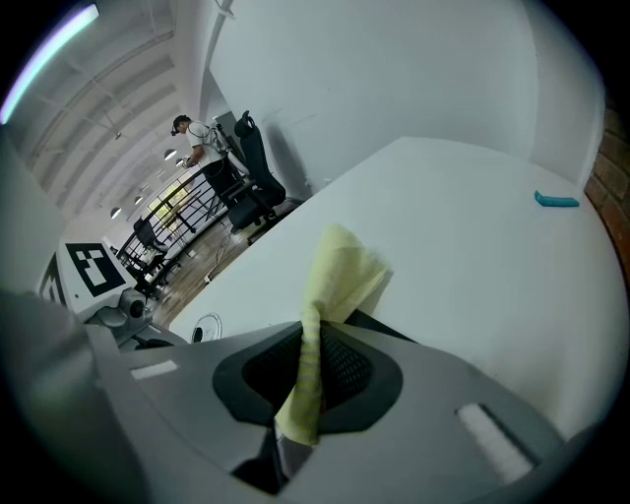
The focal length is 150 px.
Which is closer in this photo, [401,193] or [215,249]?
[401,193]

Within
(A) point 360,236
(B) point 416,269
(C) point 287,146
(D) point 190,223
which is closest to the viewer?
(B) point 416,269

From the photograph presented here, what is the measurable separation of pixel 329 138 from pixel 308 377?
1075mm

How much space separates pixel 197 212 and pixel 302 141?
282.9 centimetres

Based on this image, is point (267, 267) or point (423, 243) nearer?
point (423, 243)

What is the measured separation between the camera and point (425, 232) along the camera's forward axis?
0.456 feet

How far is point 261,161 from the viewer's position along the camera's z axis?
3.506 ft

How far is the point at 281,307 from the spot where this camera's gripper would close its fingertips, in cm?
4.8

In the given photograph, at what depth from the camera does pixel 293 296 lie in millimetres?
149

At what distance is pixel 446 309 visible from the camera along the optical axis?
0.291ft

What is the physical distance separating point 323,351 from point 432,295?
98 millimetres

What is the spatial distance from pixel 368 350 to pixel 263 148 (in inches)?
52.22

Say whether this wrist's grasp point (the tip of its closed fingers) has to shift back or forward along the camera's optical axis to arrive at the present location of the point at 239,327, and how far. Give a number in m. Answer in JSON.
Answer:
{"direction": "forward", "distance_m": 0.039}

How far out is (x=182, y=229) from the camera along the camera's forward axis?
7.909 ft

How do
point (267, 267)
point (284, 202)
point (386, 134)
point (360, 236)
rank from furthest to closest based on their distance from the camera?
point (284, 202) > point (386, 134) > point (267, 267) > point (360, 236)

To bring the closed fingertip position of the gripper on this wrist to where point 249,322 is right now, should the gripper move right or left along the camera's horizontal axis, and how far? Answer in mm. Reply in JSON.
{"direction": "left", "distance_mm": 63}

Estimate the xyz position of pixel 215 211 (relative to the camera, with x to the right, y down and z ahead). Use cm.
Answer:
(-213.9, -81.0, 283.5)

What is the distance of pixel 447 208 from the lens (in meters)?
0.15

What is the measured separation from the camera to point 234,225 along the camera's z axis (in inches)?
46.81

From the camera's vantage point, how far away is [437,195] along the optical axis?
16.6cm

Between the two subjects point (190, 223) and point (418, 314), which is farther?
point (190, 223)

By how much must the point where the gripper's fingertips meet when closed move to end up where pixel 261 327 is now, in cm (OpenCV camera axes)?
(-4.6, 2.8, 3.1)

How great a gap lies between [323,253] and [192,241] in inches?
138.64

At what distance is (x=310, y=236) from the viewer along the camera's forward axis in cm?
20.1

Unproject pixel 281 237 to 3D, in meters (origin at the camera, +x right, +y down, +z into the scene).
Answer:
(-0.050, -0.016, 0.226)

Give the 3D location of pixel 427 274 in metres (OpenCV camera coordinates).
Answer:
(0.103, 0.023, 0.113)
